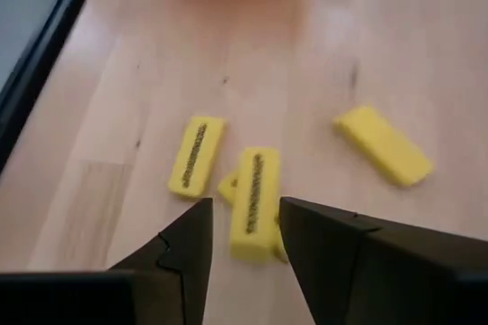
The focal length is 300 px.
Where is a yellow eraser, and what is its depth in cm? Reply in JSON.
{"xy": [203, 132], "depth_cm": 18.3}
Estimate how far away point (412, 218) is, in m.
0.159
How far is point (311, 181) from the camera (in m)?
0.174
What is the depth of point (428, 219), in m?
0.158
